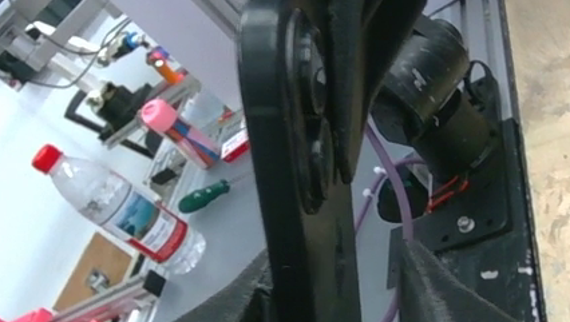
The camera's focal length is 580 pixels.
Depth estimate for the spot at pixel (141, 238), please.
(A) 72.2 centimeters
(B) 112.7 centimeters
A
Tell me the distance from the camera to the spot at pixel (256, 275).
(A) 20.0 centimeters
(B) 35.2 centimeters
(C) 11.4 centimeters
C
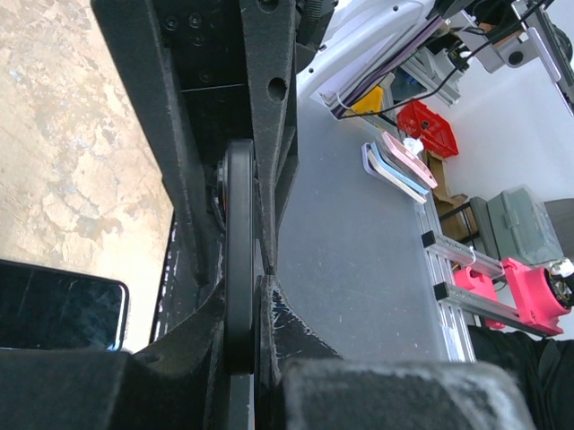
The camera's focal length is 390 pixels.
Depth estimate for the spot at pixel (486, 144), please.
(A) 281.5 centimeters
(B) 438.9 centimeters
A
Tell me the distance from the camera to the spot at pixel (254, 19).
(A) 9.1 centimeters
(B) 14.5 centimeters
B
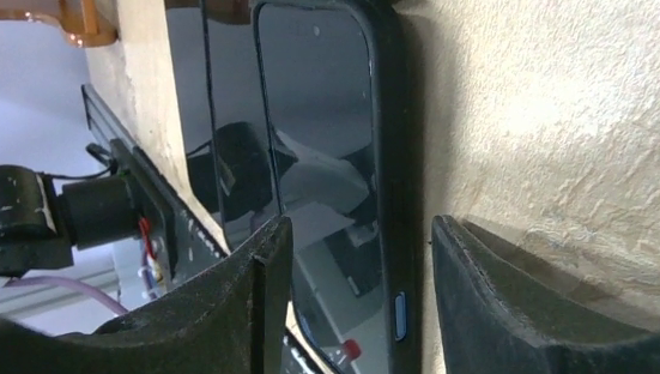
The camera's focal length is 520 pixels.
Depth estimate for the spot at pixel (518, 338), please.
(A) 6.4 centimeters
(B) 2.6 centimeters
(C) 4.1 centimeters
A
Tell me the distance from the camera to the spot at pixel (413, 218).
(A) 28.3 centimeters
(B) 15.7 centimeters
B
